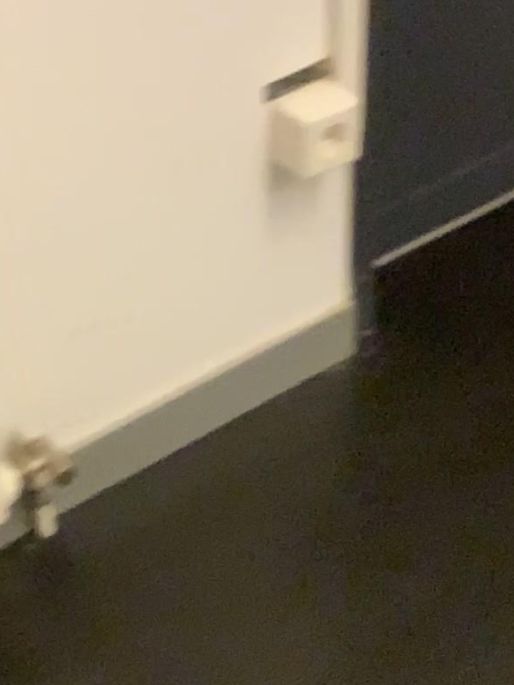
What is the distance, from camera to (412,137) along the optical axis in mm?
1770

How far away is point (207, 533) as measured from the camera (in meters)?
1.50

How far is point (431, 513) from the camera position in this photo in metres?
1.51

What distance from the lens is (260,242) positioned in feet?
5.01

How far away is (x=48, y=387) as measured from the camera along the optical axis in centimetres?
145

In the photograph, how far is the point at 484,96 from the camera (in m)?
1.82

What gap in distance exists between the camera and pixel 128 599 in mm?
1438

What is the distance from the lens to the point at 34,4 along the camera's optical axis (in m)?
1.20

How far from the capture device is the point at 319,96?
145 cm

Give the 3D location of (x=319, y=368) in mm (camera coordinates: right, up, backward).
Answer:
(73, -30, -1672)
